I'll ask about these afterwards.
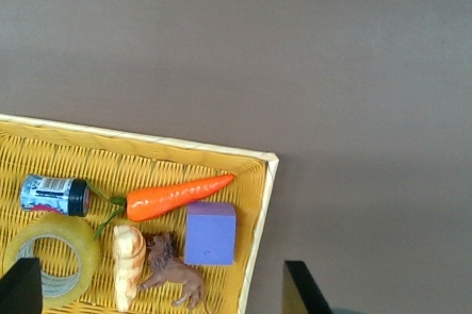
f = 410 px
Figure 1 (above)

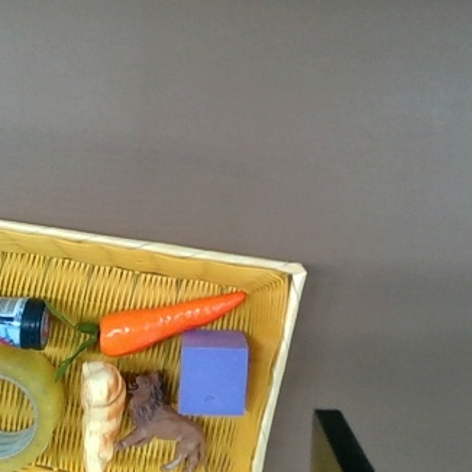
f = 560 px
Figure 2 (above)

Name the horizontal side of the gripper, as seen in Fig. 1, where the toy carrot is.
Left.

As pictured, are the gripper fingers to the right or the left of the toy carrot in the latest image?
Right.

